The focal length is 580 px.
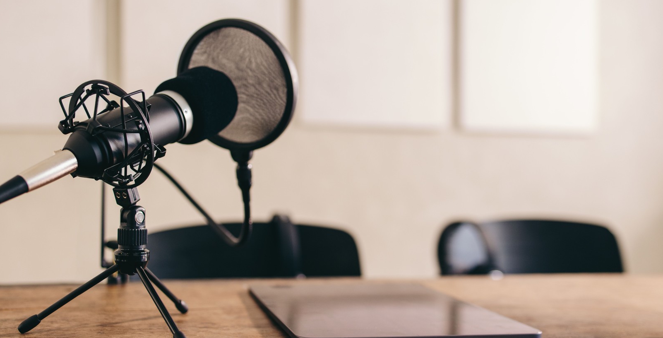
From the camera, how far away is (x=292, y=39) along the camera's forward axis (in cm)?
249

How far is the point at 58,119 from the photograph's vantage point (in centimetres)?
233

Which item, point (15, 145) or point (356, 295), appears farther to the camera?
point (15, 145)

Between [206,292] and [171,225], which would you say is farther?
[171,225]

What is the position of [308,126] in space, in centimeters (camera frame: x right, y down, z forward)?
(-10, -18, 249)

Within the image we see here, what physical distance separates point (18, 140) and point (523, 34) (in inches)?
87.2

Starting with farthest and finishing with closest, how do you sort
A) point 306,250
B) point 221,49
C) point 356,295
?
point 306,250 → point 356,295 → point 221,49

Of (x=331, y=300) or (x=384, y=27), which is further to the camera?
(x=384, y=27)

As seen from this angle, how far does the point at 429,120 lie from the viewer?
2581 mm

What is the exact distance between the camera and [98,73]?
7.73 ft

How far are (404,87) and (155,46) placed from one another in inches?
41.6

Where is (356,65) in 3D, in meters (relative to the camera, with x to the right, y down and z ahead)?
(0.11, -0.45, 2.50)

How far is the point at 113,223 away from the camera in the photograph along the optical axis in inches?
89.8

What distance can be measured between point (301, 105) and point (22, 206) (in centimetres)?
119

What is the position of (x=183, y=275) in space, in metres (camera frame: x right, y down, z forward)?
(-0.36, 0.26, 1.40)

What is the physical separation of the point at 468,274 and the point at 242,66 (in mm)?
1056

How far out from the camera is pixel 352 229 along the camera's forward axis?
2.55 meters

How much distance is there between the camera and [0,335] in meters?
0.63

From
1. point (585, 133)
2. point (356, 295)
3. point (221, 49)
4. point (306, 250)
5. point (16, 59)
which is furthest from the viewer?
point (585, 133)

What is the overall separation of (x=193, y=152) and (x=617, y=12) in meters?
2.11

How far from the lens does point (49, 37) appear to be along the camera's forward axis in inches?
90.3

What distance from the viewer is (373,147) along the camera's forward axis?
2563 millimetres

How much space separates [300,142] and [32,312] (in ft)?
5.85
